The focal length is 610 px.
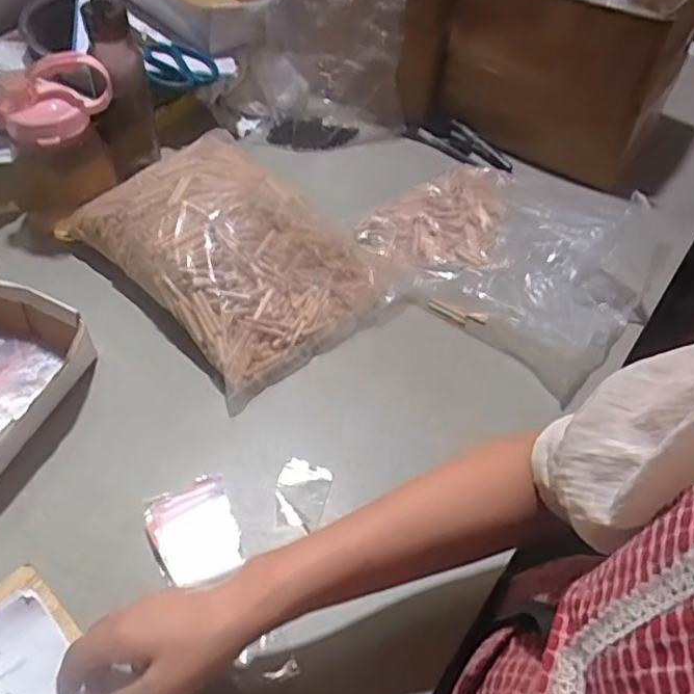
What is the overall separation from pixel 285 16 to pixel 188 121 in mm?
242

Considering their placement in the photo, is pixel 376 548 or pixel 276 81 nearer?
pixel 376 548

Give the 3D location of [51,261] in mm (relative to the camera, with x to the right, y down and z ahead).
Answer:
(-372, -108, 767)

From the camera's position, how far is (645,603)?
0.858 ft

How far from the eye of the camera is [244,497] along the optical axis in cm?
55.8

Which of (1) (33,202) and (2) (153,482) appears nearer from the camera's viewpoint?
(2) (153,482)

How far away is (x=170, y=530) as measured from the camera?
0.52m

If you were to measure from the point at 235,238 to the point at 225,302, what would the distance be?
0.278 ft

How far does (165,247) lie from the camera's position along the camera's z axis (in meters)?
0.67

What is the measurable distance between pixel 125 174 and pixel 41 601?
64.9 cm

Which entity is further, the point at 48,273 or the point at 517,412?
the point at 48,273

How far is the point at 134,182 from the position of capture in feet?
2.43

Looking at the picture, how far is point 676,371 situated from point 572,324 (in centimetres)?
34.1

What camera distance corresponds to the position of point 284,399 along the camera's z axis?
63.8 cm

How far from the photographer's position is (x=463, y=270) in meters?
0.76

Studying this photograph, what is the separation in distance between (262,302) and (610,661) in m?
0.48

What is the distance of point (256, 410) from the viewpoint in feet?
2.04

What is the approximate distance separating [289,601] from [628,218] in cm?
58.0

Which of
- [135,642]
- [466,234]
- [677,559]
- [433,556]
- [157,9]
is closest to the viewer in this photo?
[677,559]

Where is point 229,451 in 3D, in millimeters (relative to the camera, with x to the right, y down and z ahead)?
(-114, 101, 591)

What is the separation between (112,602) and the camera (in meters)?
0.50

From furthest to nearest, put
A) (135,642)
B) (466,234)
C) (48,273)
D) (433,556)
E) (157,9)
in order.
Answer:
(157,9)
(466,234)
(48,273)
(433,556)
(135,642)

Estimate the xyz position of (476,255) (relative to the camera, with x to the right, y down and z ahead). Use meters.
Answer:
(0.166, -0.118, 0.787)
